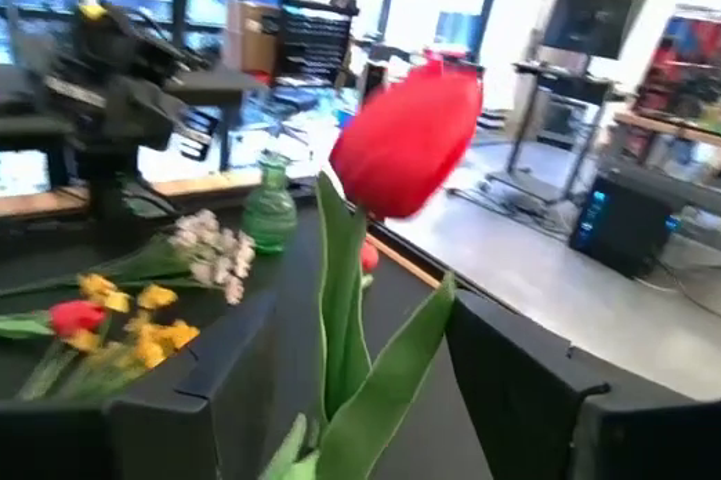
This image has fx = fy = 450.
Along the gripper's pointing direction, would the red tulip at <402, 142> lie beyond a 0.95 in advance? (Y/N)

N

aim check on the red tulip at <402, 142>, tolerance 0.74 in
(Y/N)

N

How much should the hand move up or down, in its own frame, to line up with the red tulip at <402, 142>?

1.5 in up

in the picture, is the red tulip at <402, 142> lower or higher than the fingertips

higher

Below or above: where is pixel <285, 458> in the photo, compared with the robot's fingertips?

below

